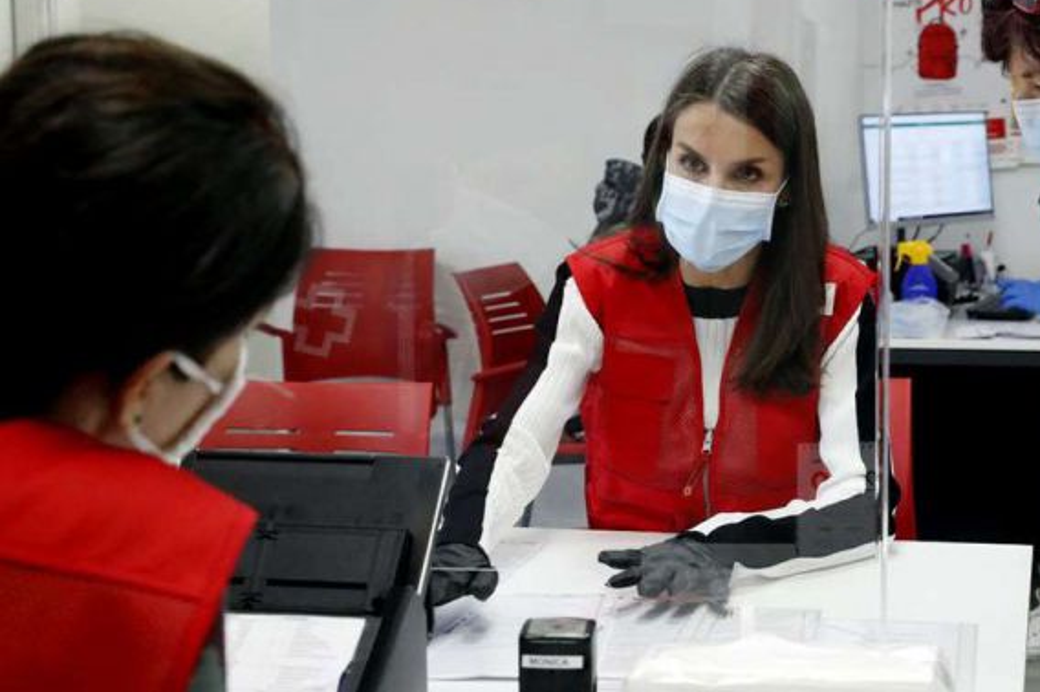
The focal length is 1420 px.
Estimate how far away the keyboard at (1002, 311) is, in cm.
356.5
